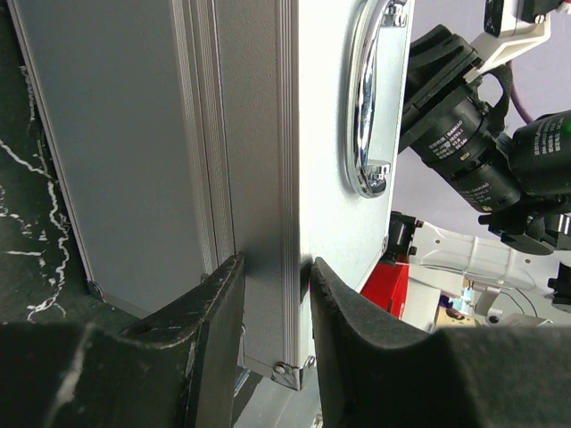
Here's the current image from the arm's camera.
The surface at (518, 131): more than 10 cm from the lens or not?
yes
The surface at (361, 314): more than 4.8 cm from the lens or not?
yes
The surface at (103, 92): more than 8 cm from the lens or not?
yes
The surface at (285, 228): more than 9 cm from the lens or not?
yes
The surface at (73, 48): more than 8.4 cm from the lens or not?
yes
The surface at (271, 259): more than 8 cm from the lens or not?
yes
